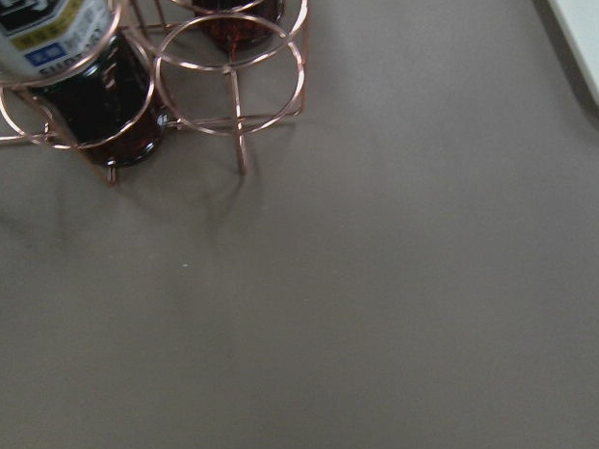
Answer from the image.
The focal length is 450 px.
Input: How far is the bottle rack at (228, 88) from where the picture was taken?
Output: About 33.0cm.
Input: Could you tell me how far apart the spot at pixel (387, 73) and the bottle rack at (228, 88) really are?
Output: That's roughly 12.1cm.
Input: By how much does the camera's distance to the spot at pixel (394, 103) exceed its distance to the spot at pixel (44, 260)?
Output: The spot at pixel (394, 103) sits 5.0cm further back.
Input: Quick one: depth of the spot at pixel (47, 338)?
Output: The camera is 26.9cm from the spot at pixel (47, 338).
Input: Distance of the spot at pixel (87, 32) from the lens?
Output: 19.4cm from the camera.
Input: Where along the depth axis is the spot at pixel (242, 319), counting from the camera?
Output: Somewhere near 27.9cm.
Input: Please tell me the depth of the spot at pixel (77, 377) as seen from the camera.
Output: Looks like 26.3cm.
